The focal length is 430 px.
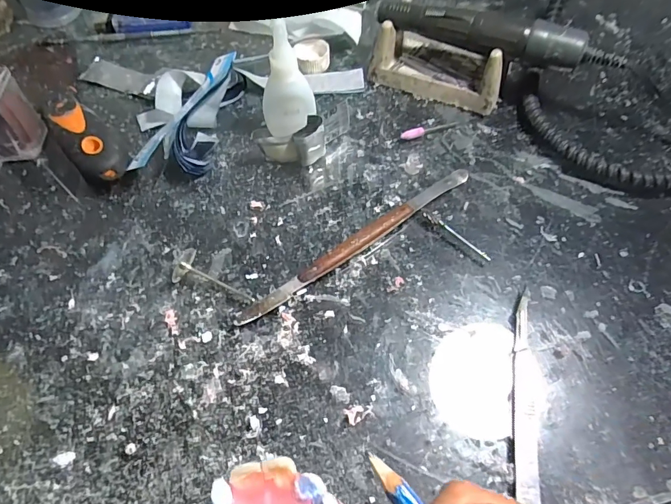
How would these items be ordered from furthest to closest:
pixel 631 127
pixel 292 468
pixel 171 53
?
pixel 171 53 → pixel 631 127 → pixel 292 468

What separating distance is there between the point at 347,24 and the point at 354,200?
155 millimetres

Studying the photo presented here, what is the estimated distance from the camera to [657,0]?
0.402 meters

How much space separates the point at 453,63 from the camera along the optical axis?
1.108 feet

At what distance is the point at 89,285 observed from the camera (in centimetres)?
25.0

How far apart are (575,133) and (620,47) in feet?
0.380

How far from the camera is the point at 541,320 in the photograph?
23.7 centimetres

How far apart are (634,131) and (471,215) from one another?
14.9cm

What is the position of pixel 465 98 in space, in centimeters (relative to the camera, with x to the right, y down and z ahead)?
(9.7, -11.4, 31.8)

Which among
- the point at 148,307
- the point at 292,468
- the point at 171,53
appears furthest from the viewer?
the point at 171,53

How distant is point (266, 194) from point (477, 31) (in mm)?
182

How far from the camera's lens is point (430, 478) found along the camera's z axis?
199 mm

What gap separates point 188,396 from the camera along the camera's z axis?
217mm

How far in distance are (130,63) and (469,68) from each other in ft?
0.905

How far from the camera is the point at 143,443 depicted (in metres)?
0.207

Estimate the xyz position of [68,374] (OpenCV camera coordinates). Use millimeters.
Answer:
(-139, 64, 223)

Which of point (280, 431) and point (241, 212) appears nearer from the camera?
point (280, 431)

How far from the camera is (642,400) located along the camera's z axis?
21.4 cm

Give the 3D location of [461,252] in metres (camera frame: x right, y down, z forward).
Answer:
(0.076, 0.000, 0.260)

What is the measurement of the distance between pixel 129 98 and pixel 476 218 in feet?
0.909

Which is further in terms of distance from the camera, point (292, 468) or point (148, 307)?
point (148, 307)

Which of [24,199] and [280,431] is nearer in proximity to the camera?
[280,431]

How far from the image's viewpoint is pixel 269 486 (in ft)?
0.425
